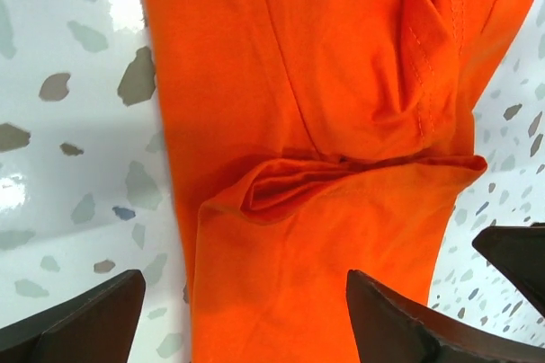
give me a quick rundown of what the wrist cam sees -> A bright orange piece of fabric, apparently folded, lies on a white surface speckled with grey and brown terrazzo-style chips. Dark gripper fingers show at the bottom of the frame, and another dark pointed shape pokes in from the right edge.
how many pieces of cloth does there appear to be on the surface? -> Just one, it seems
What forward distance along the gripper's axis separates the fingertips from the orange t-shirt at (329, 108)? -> 7.7 centimeters
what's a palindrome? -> It's a word or phrase that reads the same forwards and backwards, like "level".
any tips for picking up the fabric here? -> Pinch a raised fold and lift gently
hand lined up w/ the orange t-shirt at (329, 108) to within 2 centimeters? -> no
